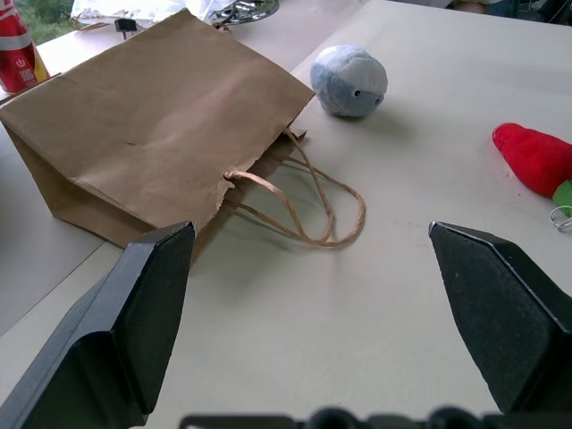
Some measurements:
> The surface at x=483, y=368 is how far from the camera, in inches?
approx. 3.1 inches
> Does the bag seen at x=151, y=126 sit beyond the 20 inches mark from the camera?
nope
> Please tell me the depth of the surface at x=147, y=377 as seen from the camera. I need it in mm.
approx. 70 millimetres
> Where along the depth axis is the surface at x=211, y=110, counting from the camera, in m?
approx. 0.286 metres
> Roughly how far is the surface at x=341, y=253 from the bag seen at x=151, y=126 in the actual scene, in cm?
approx. 17.4 centimetres
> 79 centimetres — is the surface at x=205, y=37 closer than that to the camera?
yep
